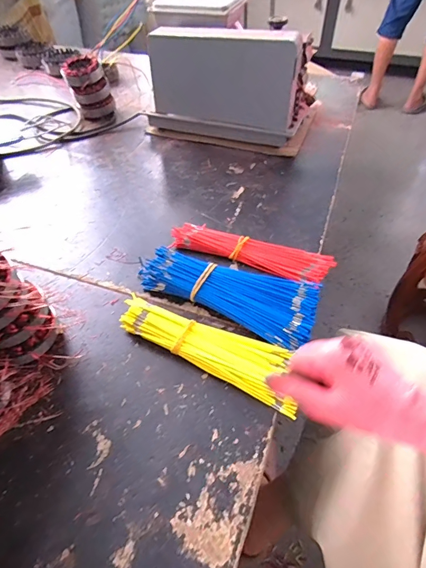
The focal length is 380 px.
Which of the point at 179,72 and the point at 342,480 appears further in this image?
the point at 179,72

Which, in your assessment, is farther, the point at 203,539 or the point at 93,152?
the point at 93,152

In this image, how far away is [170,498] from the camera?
0.363 m

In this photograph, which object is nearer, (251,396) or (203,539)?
(203,539)

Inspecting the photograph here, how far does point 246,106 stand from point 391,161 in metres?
1.300

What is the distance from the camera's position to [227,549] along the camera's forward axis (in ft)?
1.091

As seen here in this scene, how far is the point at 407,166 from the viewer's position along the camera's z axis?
1.805 meters

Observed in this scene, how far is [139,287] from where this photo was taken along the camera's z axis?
0.538 meters

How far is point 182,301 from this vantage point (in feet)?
1.705

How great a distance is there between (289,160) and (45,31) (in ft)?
4.473

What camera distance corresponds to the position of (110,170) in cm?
75.5

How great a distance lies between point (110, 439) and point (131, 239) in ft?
1.049

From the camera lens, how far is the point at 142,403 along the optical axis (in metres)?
0.429

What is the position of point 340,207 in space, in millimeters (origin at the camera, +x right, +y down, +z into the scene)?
(520, -313, 1541)

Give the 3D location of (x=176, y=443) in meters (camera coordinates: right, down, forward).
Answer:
(-0.038, 0.168, 0.397)

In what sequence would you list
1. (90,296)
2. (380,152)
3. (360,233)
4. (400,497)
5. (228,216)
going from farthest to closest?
(380,152), (360,233), (228,216), (90,296), (400,497)

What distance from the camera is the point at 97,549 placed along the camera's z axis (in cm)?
33.9

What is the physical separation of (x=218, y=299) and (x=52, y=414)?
0.239 m

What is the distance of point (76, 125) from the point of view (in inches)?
34.85

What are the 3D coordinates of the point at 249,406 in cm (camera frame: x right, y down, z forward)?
(4.0, 13.7, 42.0)

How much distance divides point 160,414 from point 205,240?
0.893ft

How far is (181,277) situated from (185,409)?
0.175 m

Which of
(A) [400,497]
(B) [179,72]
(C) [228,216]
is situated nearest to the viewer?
(A) [400,497]
